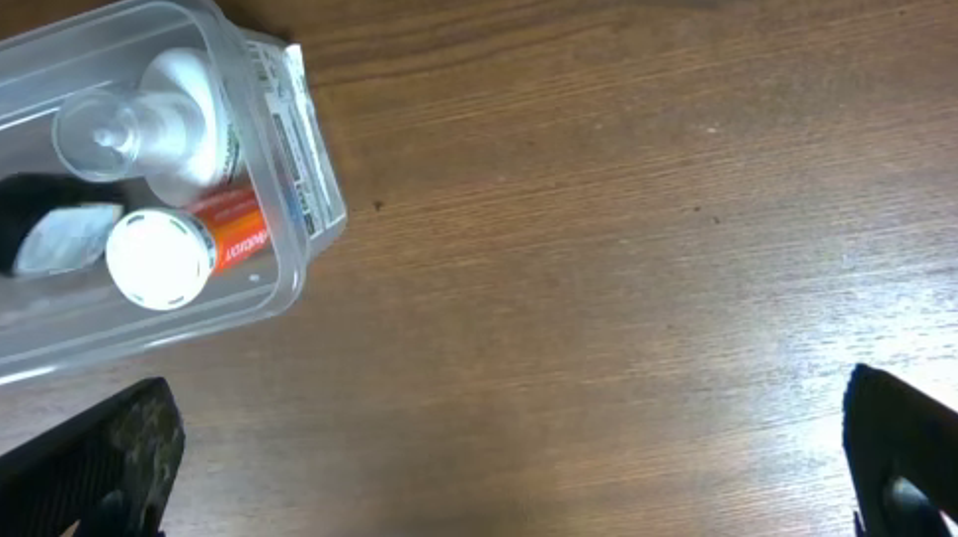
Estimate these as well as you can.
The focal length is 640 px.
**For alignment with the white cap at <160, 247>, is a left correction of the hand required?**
yes

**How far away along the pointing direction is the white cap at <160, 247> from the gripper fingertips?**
around 0.108 metres

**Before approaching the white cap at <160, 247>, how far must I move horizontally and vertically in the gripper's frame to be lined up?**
0.107 metres left and 0.036 metres down

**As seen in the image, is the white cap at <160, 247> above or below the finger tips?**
above

